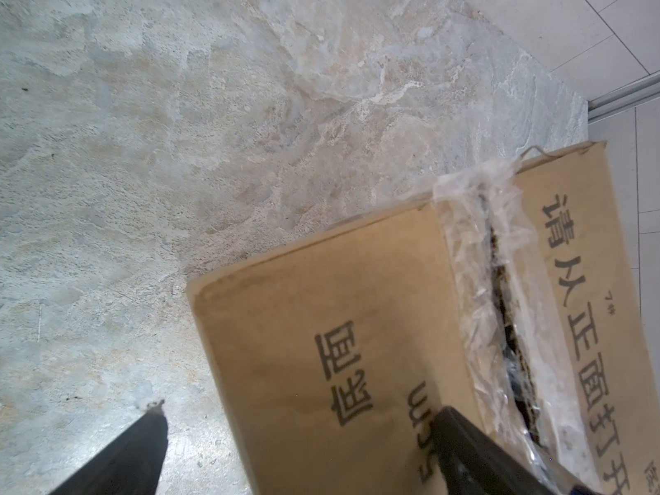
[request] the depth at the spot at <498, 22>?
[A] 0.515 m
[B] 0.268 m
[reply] A
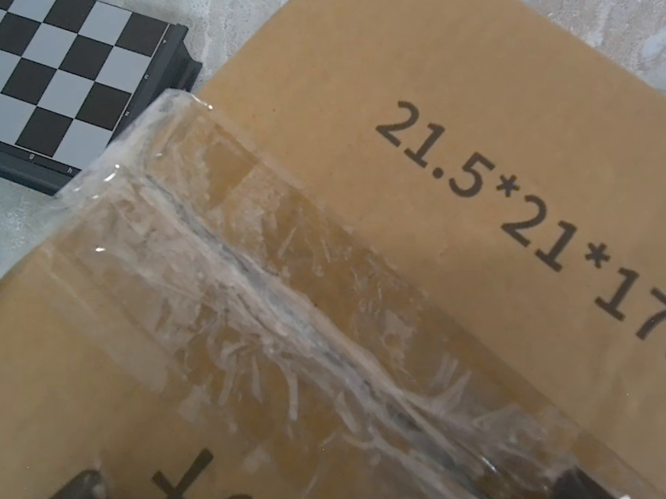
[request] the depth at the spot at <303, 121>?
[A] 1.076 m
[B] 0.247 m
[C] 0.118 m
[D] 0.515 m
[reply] C
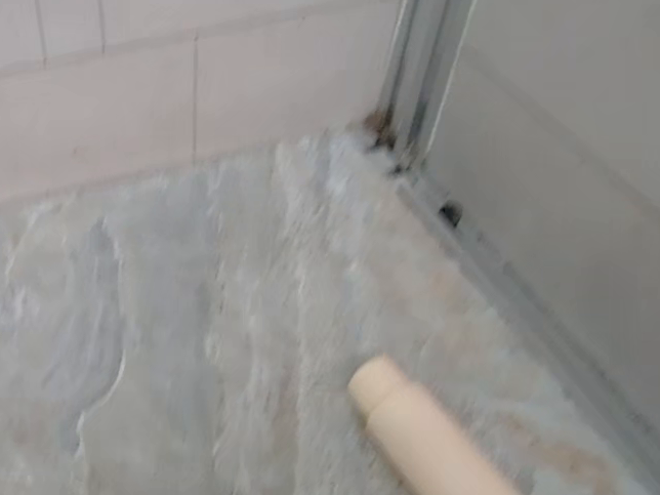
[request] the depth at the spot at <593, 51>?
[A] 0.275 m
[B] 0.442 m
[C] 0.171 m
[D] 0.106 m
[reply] B
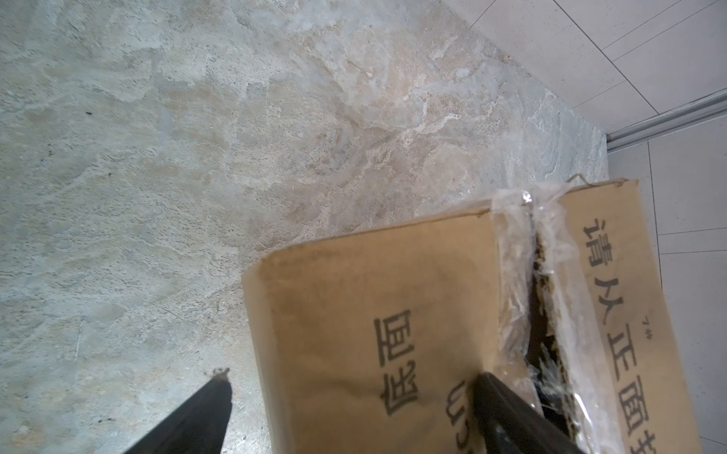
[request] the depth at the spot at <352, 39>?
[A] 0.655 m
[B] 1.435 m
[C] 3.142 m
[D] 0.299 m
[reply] D
